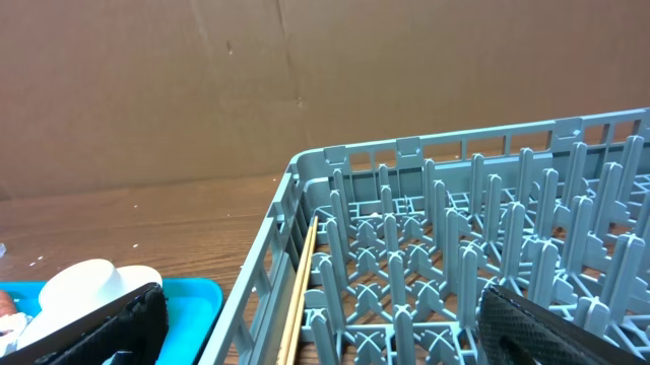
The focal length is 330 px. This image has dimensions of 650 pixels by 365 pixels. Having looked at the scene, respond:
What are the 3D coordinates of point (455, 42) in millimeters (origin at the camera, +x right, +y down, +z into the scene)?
(211, -221, 519)

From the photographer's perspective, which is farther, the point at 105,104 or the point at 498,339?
the point at 105,104

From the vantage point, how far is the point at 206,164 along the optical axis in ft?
2.221

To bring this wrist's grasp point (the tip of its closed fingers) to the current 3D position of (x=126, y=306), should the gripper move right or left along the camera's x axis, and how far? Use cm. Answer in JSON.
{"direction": "left", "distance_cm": 4.6}

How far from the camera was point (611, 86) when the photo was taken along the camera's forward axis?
52.0 centimetres

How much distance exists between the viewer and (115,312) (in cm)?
7.4

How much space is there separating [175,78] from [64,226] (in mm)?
345

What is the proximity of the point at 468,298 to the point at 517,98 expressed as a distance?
41.8 centimetres

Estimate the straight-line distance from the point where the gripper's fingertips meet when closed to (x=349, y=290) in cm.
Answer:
26.9

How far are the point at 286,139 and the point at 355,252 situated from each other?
0.978 feet

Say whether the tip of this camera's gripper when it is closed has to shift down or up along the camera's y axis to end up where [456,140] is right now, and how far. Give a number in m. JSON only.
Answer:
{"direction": "up", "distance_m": 0.085}

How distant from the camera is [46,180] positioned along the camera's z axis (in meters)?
0.754

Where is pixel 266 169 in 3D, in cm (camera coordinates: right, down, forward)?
(-11.1, -2.3, 66.3)

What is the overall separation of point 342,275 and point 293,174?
0.133 meters

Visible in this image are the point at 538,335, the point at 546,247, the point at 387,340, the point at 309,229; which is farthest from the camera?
the point at 309,229

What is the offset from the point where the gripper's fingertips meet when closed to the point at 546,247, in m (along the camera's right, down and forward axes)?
(0.163, 0.014, 0.142)

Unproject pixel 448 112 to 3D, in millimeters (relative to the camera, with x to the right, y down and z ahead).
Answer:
(218, -120, 569)

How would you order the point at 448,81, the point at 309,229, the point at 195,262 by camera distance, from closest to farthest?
the point at 309,229, the point at 195,262, the point at 448,81

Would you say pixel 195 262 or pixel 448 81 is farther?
pixel 448 81

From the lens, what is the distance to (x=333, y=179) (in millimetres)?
430

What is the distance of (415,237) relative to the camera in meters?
0.401

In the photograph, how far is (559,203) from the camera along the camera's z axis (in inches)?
15.18

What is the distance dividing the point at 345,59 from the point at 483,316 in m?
0.518

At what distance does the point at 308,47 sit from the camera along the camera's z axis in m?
0.549

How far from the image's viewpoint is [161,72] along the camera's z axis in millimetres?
602

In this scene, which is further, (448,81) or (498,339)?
(448,81)

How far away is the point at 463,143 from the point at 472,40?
213mm
